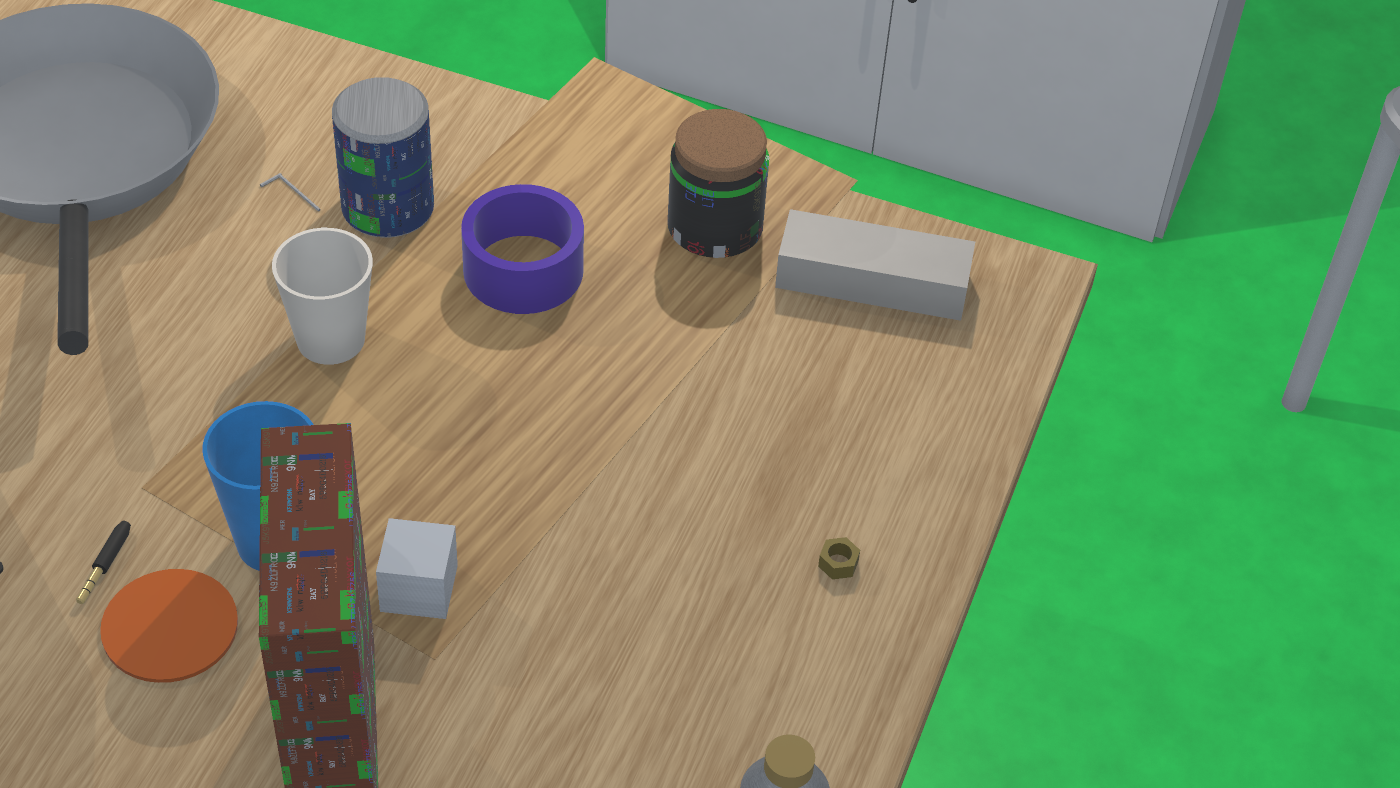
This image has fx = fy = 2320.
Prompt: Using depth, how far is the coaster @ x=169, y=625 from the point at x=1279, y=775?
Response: 123 centimeters.

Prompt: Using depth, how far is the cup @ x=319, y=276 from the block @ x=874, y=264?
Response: 42 centimeters.

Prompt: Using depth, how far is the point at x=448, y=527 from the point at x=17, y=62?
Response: 64 centimeters.

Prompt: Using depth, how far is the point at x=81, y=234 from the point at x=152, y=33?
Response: 25 centimeters.

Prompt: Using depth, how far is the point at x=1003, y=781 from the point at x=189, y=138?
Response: 103 centimeters.

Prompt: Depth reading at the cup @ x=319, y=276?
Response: 175 centimeters.

